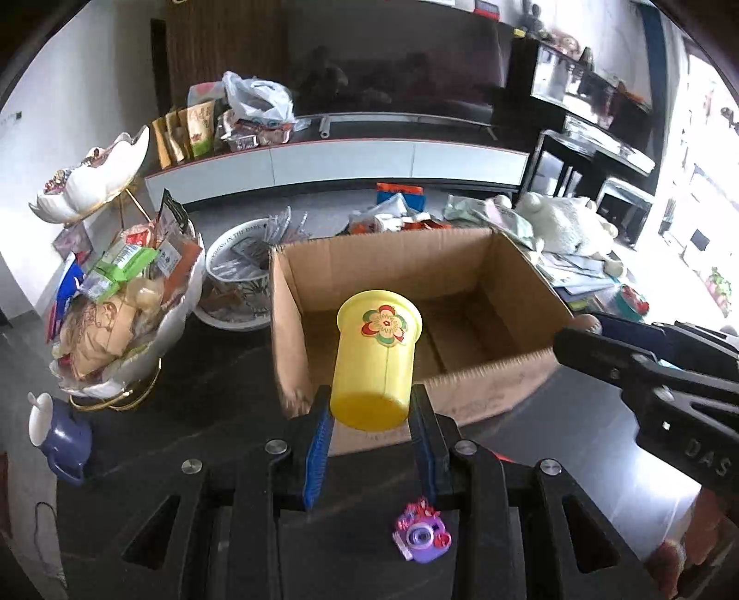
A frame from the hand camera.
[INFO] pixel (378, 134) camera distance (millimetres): 1115
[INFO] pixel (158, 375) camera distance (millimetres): 306
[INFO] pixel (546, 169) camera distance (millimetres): 1603
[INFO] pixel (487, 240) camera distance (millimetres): 272
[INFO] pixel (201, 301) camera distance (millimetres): 355
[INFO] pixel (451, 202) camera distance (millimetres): 427
